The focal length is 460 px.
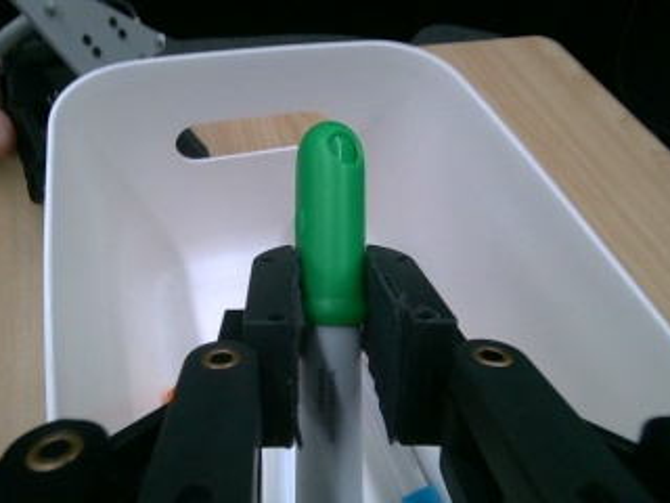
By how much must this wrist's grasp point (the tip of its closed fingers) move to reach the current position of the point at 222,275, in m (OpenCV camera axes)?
(-0.072, 0.009, 0.182)

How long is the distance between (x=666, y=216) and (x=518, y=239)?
0.29 meters

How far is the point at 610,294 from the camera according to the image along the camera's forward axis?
0.563 ft

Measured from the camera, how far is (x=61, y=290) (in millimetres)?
130

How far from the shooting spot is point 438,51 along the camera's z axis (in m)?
0.51

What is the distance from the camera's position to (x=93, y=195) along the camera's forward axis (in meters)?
0.19

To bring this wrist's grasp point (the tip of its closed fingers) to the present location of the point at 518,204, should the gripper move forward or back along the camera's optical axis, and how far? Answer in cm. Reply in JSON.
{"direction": "forward", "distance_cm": 9.0}

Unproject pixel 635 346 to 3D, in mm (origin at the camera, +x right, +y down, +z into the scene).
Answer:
(103, 33, 167)

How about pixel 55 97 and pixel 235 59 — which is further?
pixel 55 97

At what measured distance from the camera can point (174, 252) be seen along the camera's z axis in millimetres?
281

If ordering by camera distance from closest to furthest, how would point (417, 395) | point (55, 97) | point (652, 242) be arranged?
point (417, 395) → point (55, 97) → point (652, 242)

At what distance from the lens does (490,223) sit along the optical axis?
0.727 feet

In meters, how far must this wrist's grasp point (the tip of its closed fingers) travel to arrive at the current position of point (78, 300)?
0.09

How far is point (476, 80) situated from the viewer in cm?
48.6

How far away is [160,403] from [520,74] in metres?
0.48

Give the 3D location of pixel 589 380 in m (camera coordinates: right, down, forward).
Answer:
(0.100, 0.051, 0.189)

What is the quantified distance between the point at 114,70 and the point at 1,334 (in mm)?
180

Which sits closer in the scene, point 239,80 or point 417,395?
point 417,395

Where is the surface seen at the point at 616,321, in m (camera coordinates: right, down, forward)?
(0.100, 0.025, 0.172)

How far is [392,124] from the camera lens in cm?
25.4

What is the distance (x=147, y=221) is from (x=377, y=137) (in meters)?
0.14

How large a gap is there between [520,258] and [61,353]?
183mm

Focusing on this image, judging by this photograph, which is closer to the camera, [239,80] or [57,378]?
[57,378]

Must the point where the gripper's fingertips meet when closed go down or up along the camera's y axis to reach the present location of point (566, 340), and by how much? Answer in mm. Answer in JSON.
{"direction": "down", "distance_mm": 30}

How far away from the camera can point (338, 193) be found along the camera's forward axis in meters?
0.11

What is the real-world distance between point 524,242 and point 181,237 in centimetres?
19.2

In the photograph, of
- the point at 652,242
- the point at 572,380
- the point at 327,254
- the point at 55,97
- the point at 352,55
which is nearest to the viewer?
the point at 327,254
